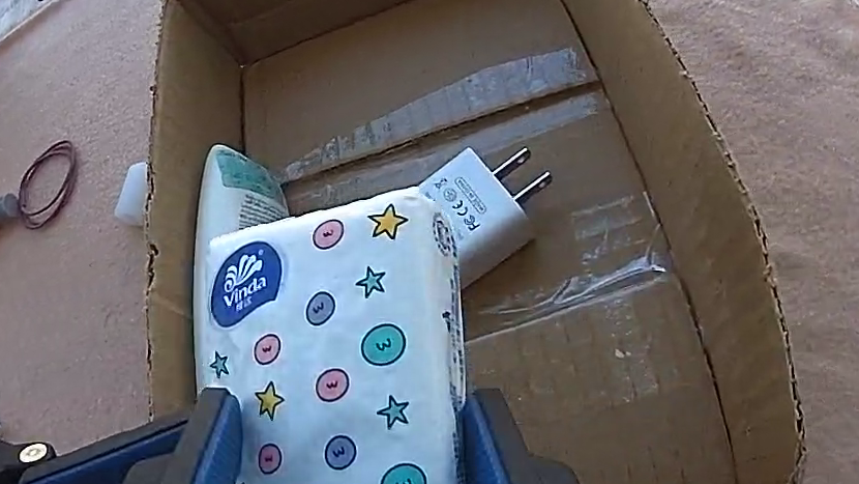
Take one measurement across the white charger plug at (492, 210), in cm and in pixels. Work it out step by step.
Actual span ≈ 3.7 cm
Edges: (453, 158), (519, 246)
Span in pixels = √((519 − 453)² + (246 − 158)²) = 110 px
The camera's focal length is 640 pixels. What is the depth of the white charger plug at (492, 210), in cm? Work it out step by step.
Distance from the camera = focal length × actual span / span in pixels = 640 × 3.7 / 110 = 21.5 cm
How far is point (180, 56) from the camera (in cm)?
25.2
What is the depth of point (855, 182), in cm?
17.4
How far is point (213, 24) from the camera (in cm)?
28.0
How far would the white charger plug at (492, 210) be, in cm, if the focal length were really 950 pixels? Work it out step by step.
Distance from the camera = focal length × actual span / span in pixels = 950 × 3.7 / 110 = 32.0 cm
